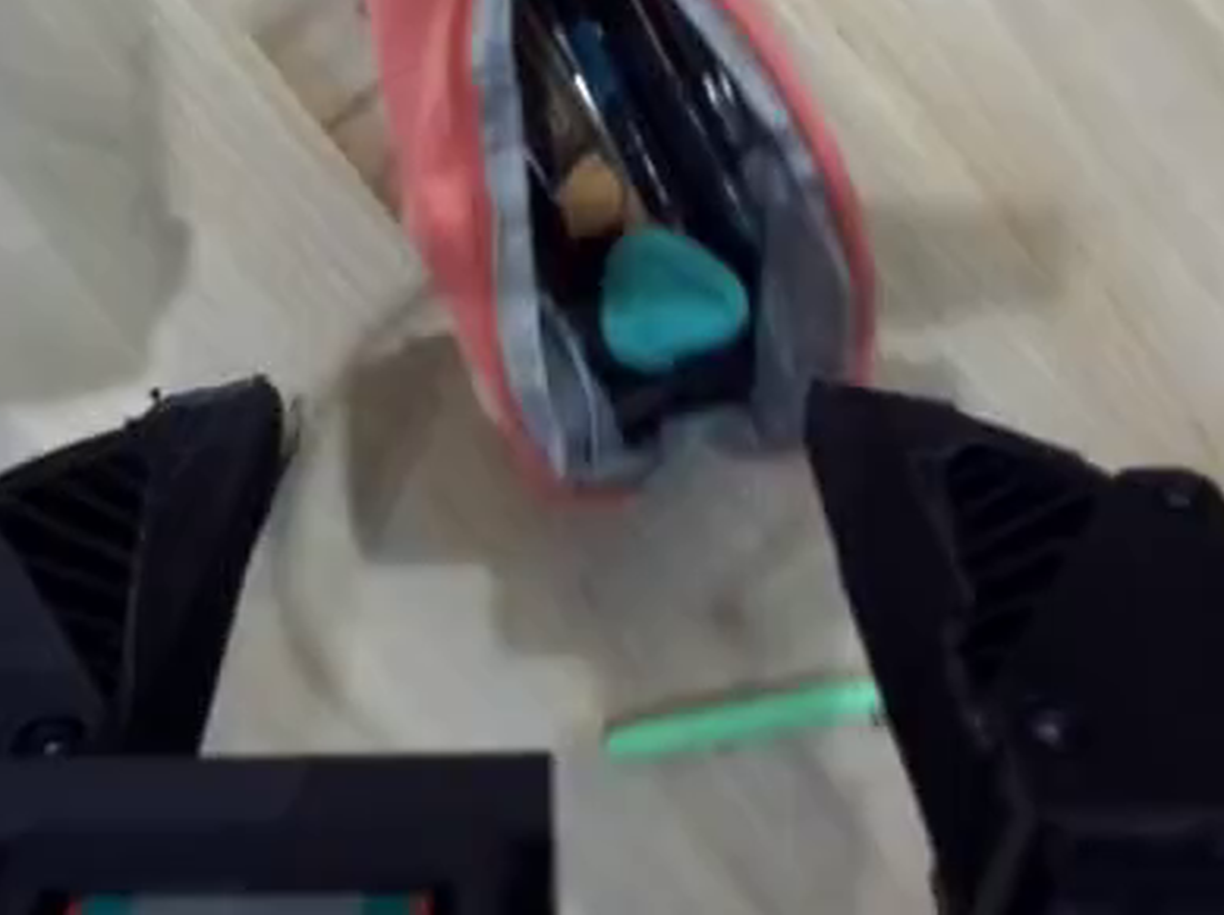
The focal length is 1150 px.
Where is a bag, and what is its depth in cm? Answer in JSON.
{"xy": [624, 187], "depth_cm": 32.1}
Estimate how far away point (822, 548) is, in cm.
35.9
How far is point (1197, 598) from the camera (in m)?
0.124
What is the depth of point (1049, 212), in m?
0.347
